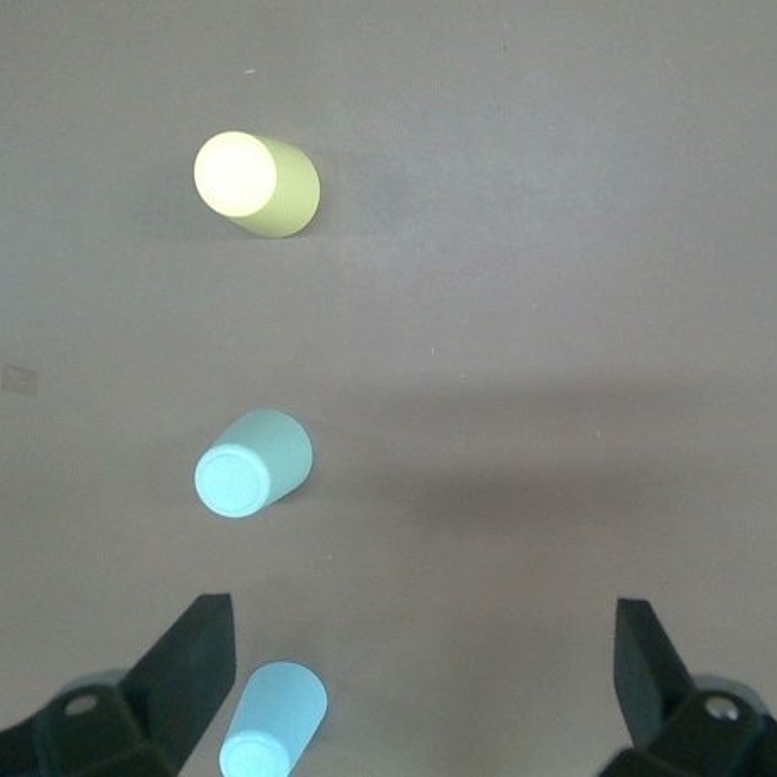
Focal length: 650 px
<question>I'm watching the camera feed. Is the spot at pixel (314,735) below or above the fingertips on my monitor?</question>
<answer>below</answer>
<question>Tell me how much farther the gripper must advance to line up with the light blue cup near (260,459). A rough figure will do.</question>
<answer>31 centimeters</answer>
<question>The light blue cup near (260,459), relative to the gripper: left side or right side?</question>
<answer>left</answer>
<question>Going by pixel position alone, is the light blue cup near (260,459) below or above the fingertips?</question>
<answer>above</answer>
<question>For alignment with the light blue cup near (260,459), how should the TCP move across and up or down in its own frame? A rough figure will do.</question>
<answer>14 centimeters to the left, 4 centimeters down</answer>
